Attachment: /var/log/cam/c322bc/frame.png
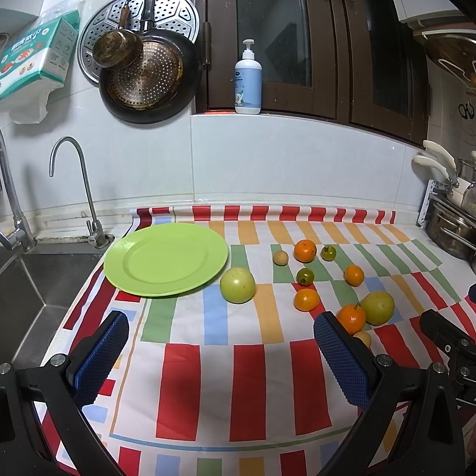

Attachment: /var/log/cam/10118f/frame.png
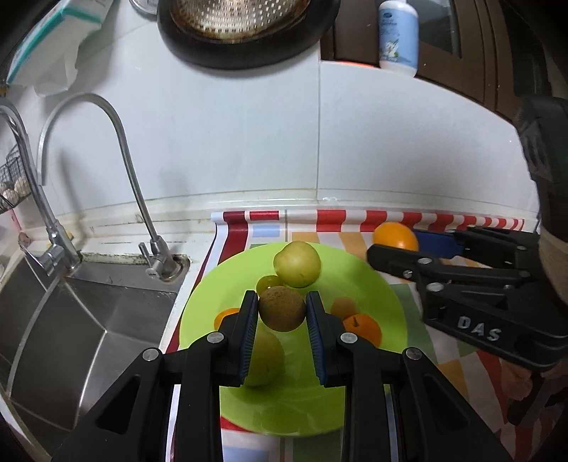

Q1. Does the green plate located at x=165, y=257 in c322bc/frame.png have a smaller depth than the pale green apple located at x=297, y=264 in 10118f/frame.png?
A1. no

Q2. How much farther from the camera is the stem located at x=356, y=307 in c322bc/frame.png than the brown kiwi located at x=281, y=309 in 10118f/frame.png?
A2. 13.3cm

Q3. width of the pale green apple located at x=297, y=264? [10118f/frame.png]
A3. 4.9cm

